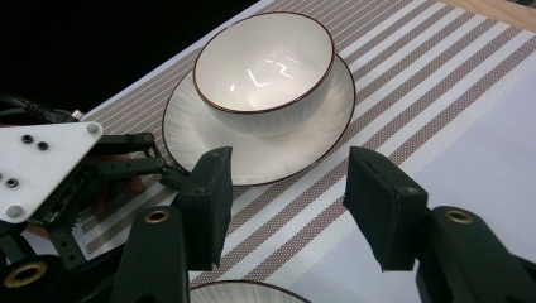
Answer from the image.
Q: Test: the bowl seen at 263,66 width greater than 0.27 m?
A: no
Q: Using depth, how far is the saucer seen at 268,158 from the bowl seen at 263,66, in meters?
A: 0.091 m
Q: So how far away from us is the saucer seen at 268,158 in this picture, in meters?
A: 0.242 m
